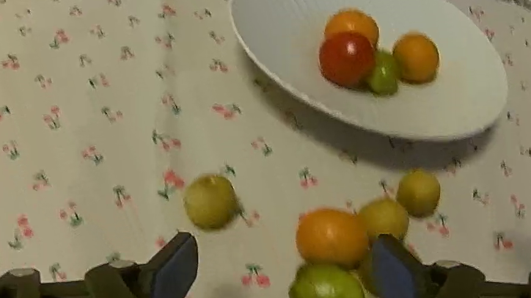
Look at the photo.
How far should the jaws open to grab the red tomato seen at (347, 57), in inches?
1.5
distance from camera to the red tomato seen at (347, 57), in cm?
29.7
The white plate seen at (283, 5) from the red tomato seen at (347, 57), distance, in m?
0.081
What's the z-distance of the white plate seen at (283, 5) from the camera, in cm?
34.6
